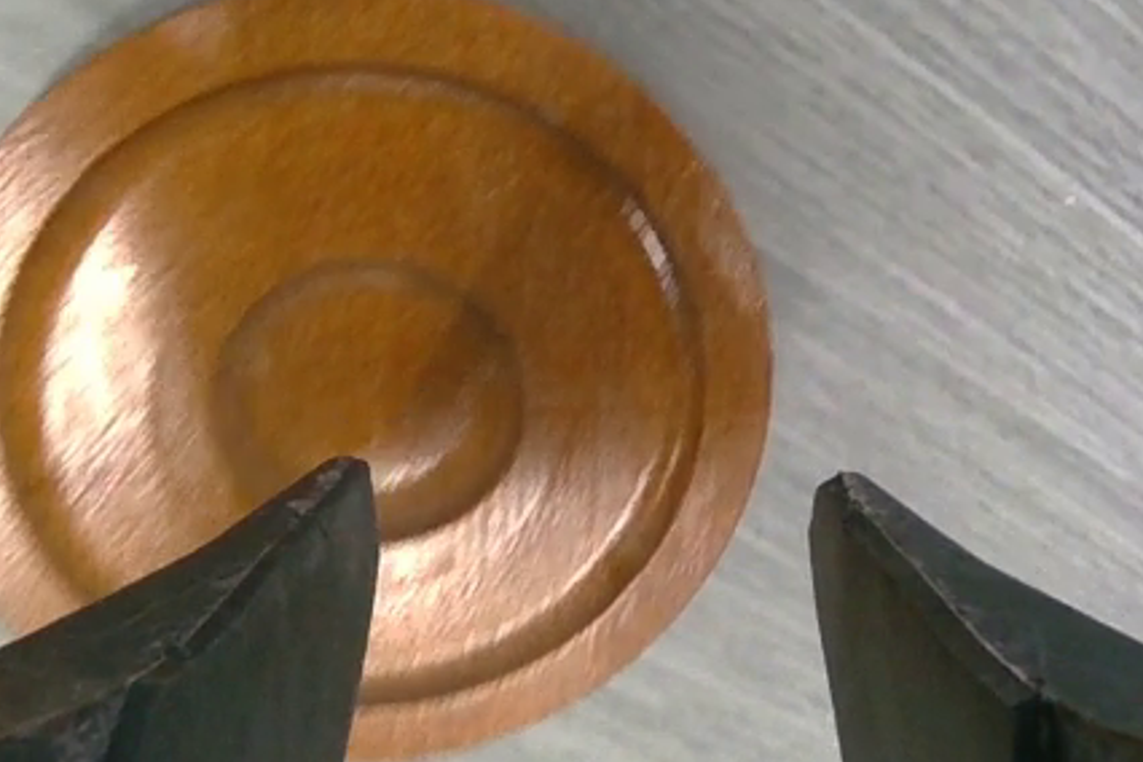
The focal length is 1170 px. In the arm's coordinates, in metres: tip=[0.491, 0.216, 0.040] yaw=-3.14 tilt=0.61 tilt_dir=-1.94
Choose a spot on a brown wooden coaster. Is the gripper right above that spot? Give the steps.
Brown wooden coaster: at (347, 229)
Going straight down, the gripper lands at: (567, 452)
Error right in the image ~ -0.028 m
Error up in the image ~ 0.033 m
Image right, in the arm's axes = (cos(yaw), sin(yaw)) = (cos(-3.14), sin(-3.14)) = (-1.000, -0.002)
Image up, in the arm's axes = (-sin(yaw), cos(yaw)) = (0.002, -1.000)
Move = error right * image right + error up * image up = -0.028 * (-1.000, -0.002) + 0.033 * (0.002, -1.000) = (0.028, -0.033) m
New position = tip + move = (0.491, 0.216) + (0.028, -0.033) = (0.519, 0.183) m
Distance to move = sqrt(0.028**2 + (-0.033)**2) = 0.043 m
Lined up (within 0.02 m)? 0.043 >= 0.02, so no
